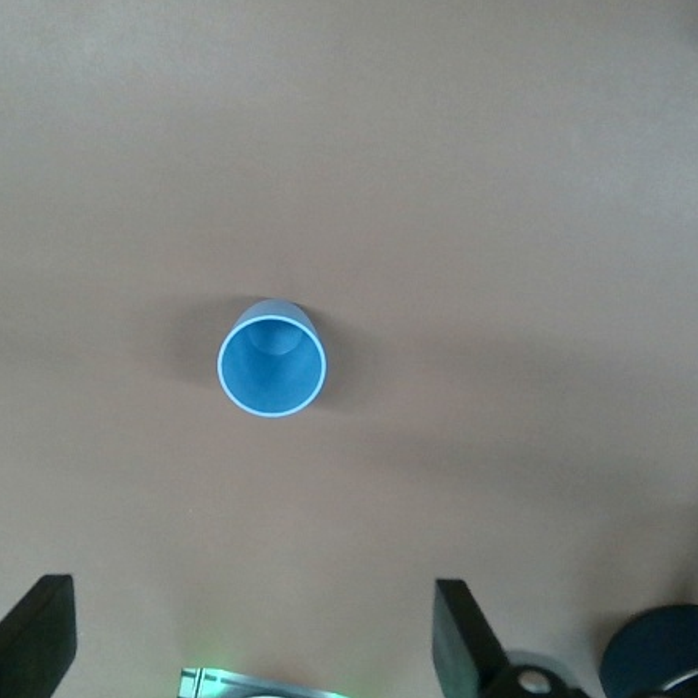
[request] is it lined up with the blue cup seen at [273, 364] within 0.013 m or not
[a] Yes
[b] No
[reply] [b] No
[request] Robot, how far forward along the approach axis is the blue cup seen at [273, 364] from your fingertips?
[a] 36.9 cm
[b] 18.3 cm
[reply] [a] 36.9 cm
